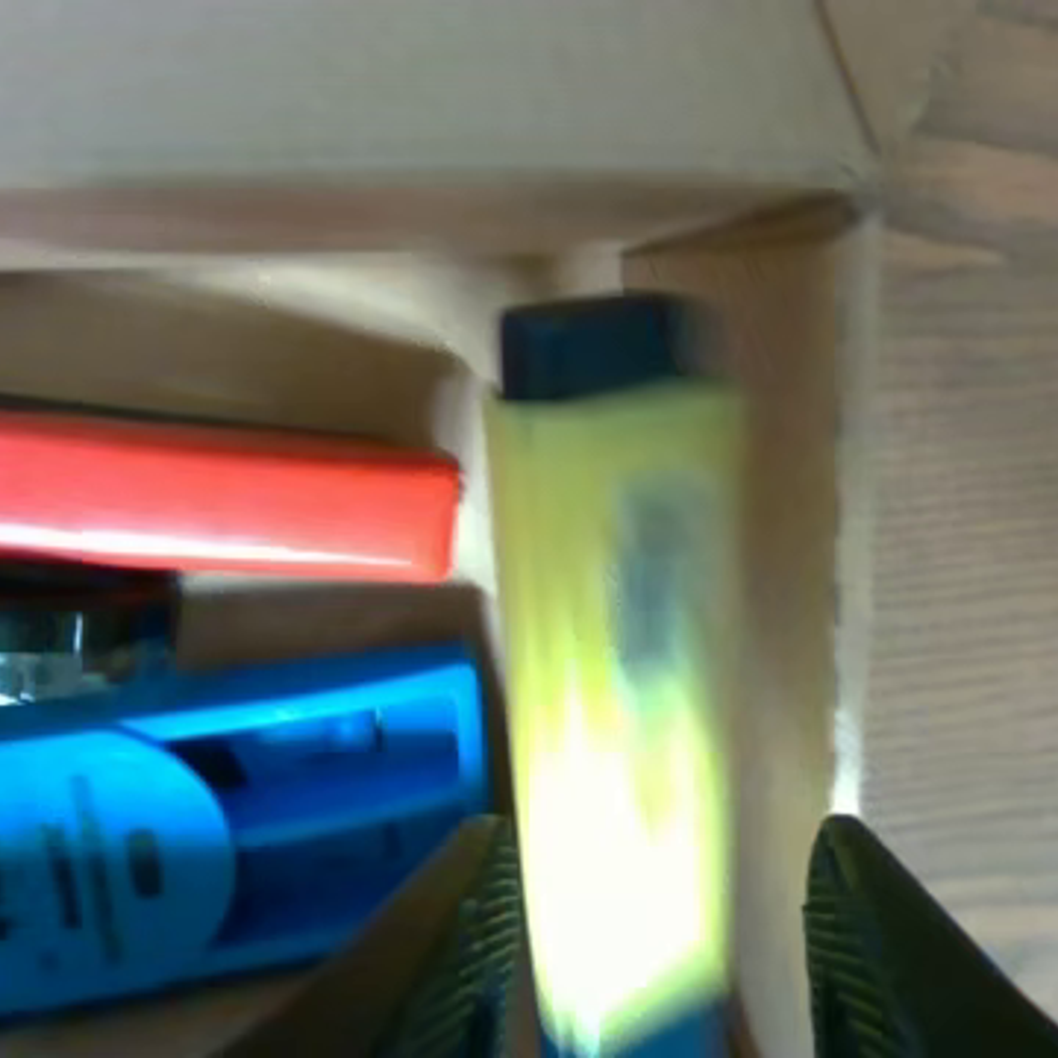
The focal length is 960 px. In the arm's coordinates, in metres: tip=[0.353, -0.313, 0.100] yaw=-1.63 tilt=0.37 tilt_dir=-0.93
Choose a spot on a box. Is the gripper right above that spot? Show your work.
Box: pixel (454, 189)
Where the gripper would land: (566, 714)
Gap right in the image ≈ -0.016 m
Gap up in the image ≈ 0.064 m
Image right, in the arm's axes = (cos(yaw), sin(yaw)) = (cos(-1.63), sin(-1.63)) = (-0.059, -0.998)
Image up, in the arm's axes = (-sin(yaw), cos(yaw)) = (0.998, -0.059)
Move = gap right × image right + gap up × image up = -0.016 × (-0.059, -0.998) + 0.064 × (0.998, -0.059) = (0.065, 0.012) m
New position = tip + move = (0.353, -0.313) + (0.065, 0.012) = (0.418, -0.301) m
Distance to move = √(0.065² + 0.012²) = 0.066 m
Lined up (within 0.02 m)? 0.066 ≥ 0.02, so no
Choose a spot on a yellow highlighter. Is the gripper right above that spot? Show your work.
Yellow highlighter: pixel (609, 427)
Where the gripper would land: (566, 714)
Gap right in the image ≈ 0.007 m
Gap up in the image ≈ 0.038 m
Image right, in the arm's axes = (cos(yaw), sin(yaw)) = (cos(-1.63), sin(-1.63)) = (-0.059, -0.998)
Image up, in the arm's axes = (-sin(yaw), cos(yaw)) = (0.998, -0.059)
Move = gap right × image right + gap up × image up = 0.007 × (-0.059, -0.998) + 0.038 × (0.998, -0.059) = (0.038, -0.009) m
New position = tip + move = (0.353, -0.313) + (0.038, -0.009) = (0.391, -0.322) m
Distance to move = √(0.038² + (-0.009)²) = 0.039 m
Lined up (within 0.02 m)? 0.039 ≥ 0.02, so no
